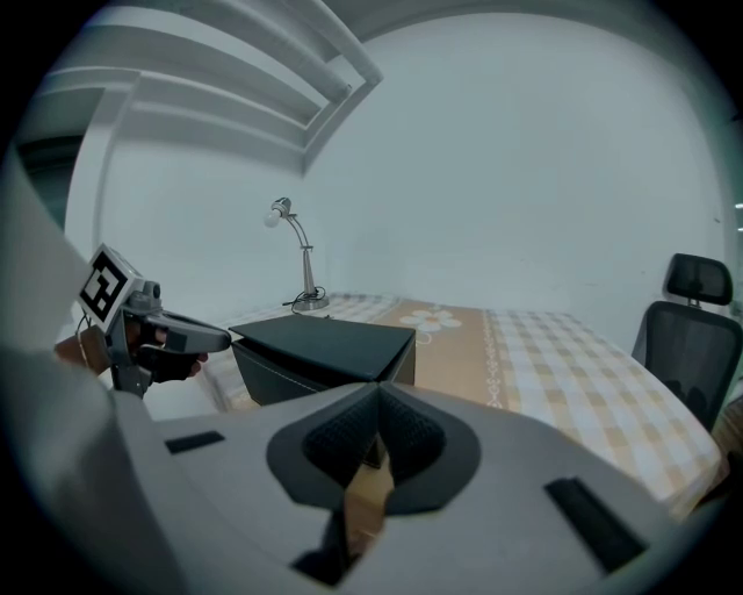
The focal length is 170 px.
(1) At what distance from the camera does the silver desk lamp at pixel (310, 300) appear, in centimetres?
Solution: 67.8
